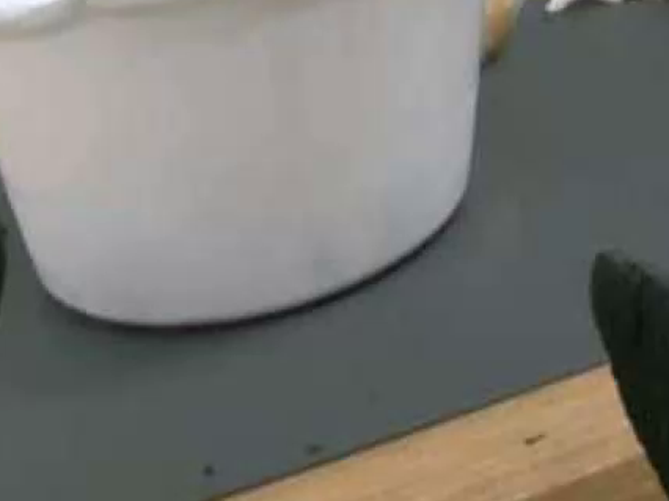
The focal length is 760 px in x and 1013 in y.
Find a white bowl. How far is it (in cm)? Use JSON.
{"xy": [230, 96], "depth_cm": 22.4}
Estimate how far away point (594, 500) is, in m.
0.191
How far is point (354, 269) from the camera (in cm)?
26.6
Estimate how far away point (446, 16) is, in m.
0.250
